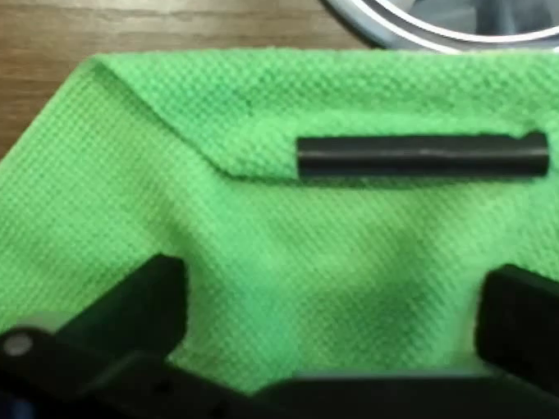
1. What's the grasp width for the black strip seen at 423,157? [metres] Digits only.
0.01
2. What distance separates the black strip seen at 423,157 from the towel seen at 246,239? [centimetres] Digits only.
5
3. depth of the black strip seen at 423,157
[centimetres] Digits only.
14
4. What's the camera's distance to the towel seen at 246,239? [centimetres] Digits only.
15
